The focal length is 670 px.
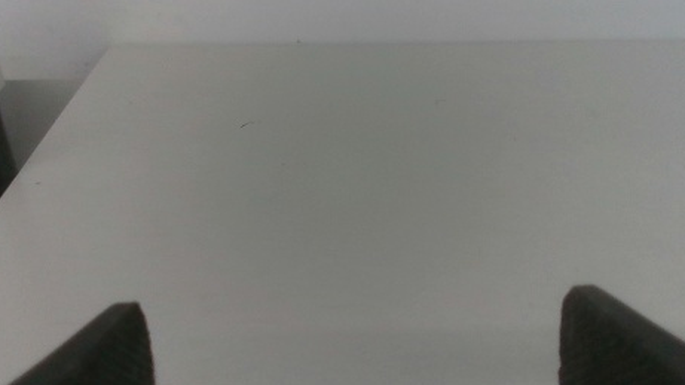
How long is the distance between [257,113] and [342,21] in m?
0.152

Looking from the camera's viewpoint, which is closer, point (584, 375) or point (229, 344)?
point (584, 375)

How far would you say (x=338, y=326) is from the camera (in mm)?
328

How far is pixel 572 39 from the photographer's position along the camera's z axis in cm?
61.7

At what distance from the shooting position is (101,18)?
0.615 m

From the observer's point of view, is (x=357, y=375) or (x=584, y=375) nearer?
(x=584, y=375)

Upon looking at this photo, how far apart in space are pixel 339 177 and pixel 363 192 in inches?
0.90

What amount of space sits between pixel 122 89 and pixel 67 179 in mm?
138

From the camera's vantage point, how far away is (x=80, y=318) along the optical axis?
1.091 ft

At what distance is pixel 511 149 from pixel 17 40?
464mm

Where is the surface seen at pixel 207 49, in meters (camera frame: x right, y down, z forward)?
(-0.126, -0.134, 0.626)

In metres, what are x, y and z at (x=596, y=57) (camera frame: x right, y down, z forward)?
(0.227, -0.121, 0.601)

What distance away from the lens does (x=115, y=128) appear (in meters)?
0.495

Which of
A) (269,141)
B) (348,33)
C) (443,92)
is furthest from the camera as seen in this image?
(348,33)

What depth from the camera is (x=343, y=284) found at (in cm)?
35.1

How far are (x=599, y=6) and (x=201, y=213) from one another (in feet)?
1.344

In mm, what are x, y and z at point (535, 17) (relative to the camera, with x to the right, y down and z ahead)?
(174, -158, 604)

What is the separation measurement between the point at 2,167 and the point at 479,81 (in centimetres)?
36.8

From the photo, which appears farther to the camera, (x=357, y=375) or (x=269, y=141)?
(x=269, y=141)

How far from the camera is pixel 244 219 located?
397 millimetres

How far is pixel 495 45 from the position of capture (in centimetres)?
62.7

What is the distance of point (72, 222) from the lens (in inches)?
15.67

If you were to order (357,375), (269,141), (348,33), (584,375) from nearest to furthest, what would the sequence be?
(584,375) → (357,375) → (269,141) → (348,33)
